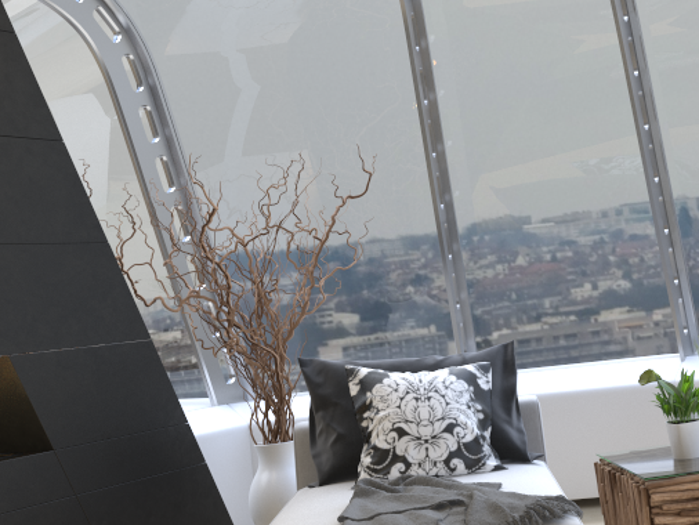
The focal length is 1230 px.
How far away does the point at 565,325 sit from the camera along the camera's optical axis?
7.02 meters

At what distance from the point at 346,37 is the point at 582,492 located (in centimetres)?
281

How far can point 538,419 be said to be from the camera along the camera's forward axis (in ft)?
18.7

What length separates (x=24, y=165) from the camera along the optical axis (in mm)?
5141

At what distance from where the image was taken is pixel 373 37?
6.80m

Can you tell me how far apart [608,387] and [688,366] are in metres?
0.46

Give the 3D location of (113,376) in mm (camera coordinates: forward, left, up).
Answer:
(5422, 999, -485)

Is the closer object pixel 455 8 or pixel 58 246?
pixel 58 246

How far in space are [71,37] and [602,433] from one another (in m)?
3.55

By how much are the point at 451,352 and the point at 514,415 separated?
5.78 feet

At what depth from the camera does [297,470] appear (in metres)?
5.76

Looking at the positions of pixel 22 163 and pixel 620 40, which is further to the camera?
pixel 620 40

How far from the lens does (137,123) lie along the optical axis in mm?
7031

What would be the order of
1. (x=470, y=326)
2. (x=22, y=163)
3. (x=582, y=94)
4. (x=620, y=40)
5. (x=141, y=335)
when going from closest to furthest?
(x=22, y=163), (x=141, y=335), (x=620, y=40), (x=582, y=94), (x=470, y=326)

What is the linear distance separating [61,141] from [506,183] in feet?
8.53

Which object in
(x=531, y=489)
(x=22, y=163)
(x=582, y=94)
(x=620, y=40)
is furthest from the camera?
(x=582, y=94)

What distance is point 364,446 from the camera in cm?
522

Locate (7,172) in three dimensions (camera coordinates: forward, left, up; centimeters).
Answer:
(507, 135, 36)

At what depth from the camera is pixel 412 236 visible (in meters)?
7.08

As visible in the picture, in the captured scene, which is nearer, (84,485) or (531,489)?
(531,489)

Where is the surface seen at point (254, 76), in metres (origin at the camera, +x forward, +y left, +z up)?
(7.01, 0.53, 1.05)

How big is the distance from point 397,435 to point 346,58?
8.40 feet

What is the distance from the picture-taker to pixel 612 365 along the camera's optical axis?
6779 mm
